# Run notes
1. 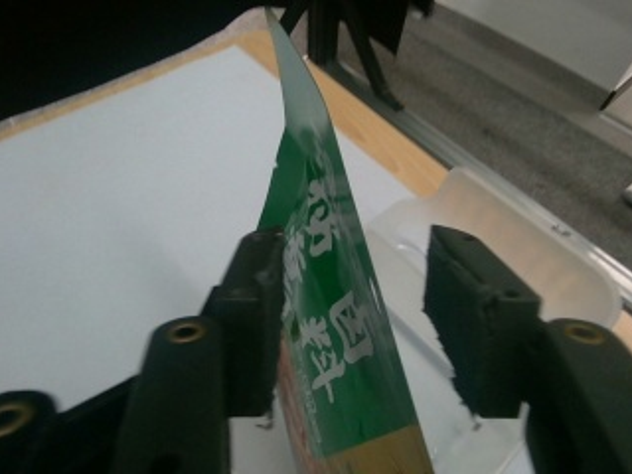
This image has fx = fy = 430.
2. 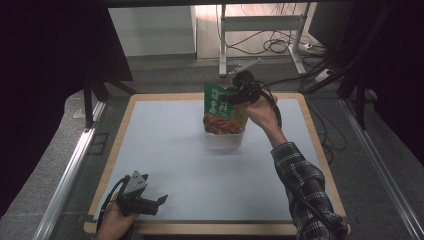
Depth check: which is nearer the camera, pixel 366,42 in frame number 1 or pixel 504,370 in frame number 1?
Pixel 504,370 in frame number 1
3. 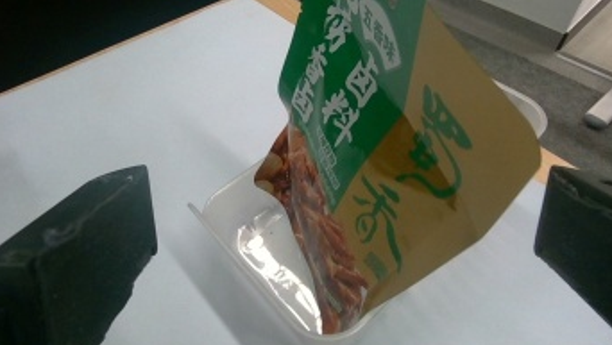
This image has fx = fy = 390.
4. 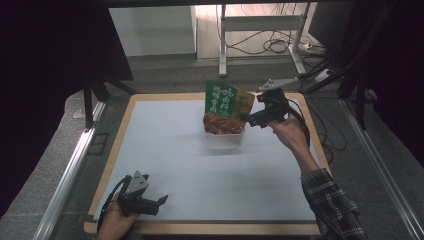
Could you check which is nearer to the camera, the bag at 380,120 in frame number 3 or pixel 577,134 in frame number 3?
The bag at 380,120 in frame number 3
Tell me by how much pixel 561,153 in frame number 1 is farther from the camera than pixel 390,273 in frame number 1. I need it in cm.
98.0 centimeters
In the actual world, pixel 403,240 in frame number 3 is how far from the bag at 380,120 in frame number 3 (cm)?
5.3 centimeters
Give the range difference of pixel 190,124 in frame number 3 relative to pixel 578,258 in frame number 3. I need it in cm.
33.3 centimeters
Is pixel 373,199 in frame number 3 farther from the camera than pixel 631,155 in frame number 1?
No
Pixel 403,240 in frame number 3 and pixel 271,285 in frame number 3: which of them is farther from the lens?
Pixel 271,285 in frame number 3
